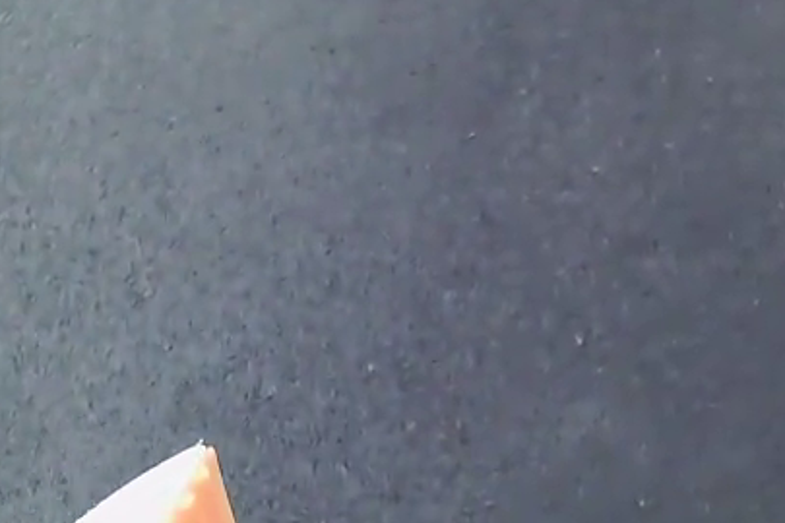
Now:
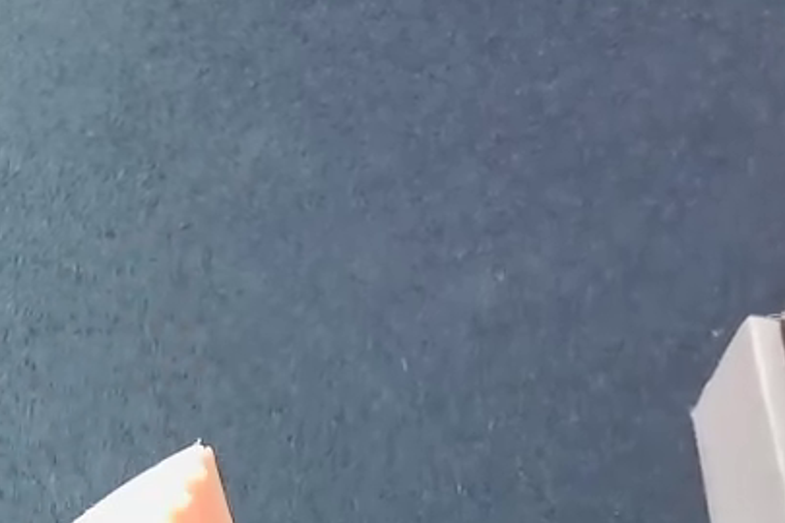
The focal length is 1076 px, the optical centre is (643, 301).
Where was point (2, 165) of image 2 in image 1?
[254, 383]
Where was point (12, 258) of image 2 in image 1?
[268, 502]
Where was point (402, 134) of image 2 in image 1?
[758, 431]
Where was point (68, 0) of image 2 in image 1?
[338, 185]
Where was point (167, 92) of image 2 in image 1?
[472, 333]
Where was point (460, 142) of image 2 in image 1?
out of view
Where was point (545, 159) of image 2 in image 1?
out of view
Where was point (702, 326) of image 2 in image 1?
out of view
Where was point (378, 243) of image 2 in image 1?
out of view
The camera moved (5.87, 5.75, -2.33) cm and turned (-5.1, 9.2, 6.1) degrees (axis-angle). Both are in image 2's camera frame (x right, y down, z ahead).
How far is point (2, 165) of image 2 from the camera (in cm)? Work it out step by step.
Match in image 1: (254, 383)
Lens distortion: too large to triangulate
Depth ~ 28.9 cm
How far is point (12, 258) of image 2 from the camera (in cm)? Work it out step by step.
Match in image 1: (268, 502)
Lens distortion: too large to triangulate
Depth ~ 28.0 cm
